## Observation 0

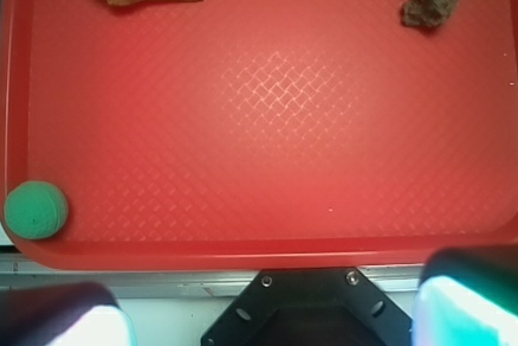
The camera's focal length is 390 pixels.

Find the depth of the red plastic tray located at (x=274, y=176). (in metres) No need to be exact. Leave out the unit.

0.29

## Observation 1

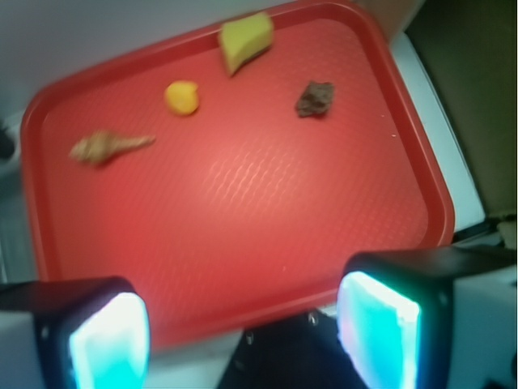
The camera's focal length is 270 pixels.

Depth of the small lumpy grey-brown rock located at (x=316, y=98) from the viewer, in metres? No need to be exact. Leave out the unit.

0.25

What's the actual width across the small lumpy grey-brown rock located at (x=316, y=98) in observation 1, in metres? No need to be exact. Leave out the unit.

0.03

